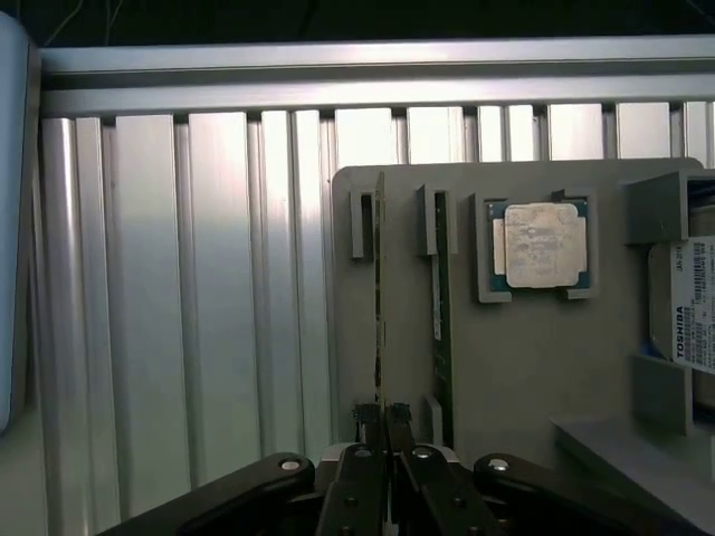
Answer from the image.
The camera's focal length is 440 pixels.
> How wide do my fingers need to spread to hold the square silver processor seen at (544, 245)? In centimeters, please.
Somewhere near 4.2 centimetres.
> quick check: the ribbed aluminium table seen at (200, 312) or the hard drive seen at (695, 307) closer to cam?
The hard drive, it seems.
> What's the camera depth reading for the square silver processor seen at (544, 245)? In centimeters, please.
Roughly 22.2 centimetres.
